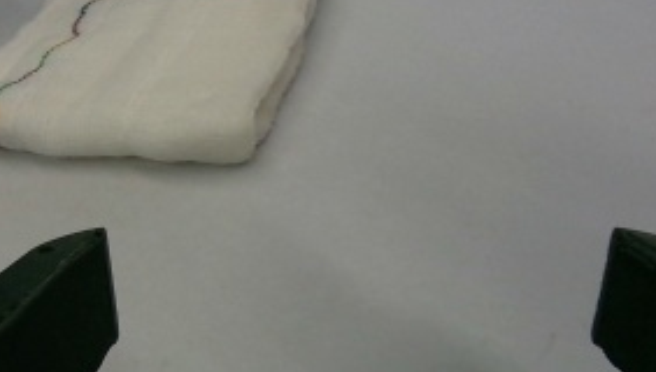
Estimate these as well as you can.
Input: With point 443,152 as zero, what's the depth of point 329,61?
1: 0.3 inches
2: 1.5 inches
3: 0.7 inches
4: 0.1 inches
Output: 2
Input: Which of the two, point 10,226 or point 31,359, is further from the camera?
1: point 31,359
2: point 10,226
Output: 2
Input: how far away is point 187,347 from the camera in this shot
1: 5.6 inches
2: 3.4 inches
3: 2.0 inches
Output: 1
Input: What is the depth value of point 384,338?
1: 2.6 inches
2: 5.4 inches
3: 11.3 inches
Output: 2
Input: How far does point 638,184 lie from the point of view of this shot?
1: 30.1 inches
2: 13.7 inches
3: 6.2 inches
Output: 3
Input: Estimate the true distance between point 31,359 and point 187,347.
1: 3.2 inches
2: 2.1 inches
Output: 1
